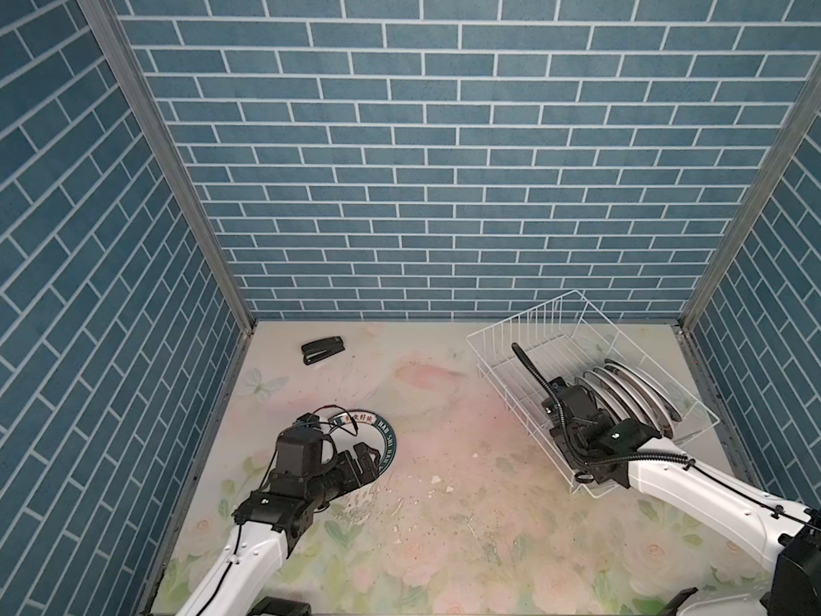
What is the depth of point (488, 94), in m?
0.83
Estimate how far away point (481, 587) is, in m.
0.82
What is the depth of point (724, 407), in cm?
112.6
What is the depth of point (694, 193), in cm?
99.0
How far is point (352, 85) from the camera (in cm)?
82.5
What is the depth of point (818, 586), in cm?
41.6
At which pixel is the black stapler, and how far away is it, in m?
(315, 351), 1.130 m
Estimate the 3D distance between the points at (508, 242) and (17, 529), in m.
0.98
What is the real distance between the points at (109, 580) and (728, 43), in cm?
136.8
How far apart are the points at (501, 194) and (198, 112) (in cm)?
59.9
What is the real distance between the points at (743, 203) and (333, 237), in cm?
90.9
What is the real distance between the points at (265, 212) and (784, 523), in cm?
105.1
